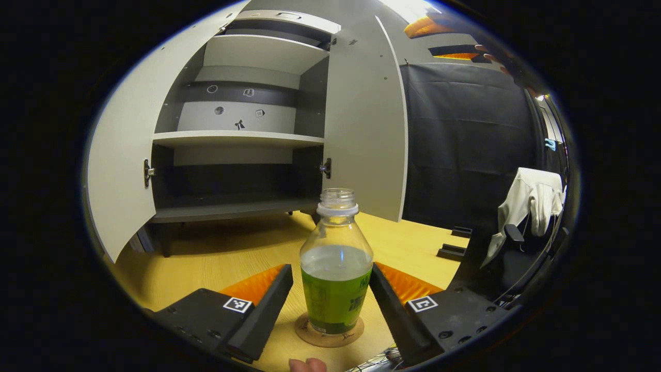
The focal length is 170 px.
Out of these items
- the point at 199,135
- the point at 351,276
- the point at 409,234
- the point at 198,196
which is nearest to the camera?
the point at 351,276

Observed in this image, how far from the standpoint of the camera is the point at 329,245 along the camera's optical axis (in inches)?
4.52

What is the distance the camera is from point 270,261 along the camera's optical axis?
1.071 ft

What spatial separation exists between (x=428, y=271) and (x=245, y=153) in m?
0.719

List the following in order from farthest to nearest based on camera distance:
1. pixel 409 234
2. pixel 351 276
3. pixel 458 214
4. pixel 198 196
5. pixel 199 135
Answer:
pixel 458 214 > pixel 409 234 > pixel 198 196 > pixel 199 135 > pixel 351 276

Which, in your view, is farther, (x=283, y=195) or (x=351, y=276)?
(x=283, y=195)

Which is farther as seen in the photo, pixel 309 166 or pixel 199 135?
pixel 309 166

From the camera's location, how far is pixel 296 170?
0.610 meters

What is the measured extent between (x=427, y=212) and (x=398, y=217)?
102.8cm

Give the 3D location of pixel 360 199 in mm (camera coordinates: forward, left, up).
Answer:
(371, -69, -28)

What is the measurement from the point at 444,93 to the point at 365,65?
0.985 metres

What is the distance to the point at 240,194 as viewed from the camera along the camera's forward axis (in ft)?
1.681

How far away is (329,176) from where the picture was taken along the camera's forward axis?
17.36 inches

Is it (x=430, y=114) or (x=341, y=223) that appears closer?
(x=341, y=223)

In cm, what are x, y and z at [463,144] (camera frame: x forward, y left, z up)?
(81.4, -91.4, 34.4)

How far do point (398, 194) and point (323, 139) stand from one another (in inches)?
10.93

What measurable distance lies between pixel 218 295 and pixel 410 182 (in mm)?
1364

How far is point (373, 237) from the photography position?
1.708 feet

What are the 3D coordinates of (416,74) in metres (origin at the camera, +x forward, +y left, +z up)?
(0.897, -0.707, 1.060)

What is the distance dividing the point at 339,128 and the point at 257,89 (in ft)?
1.526

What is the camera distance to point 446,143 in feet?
2.979

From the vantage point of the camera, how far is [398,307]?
6.7cm

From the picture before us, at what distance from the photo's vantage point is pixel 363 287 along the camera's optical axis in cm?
11.4
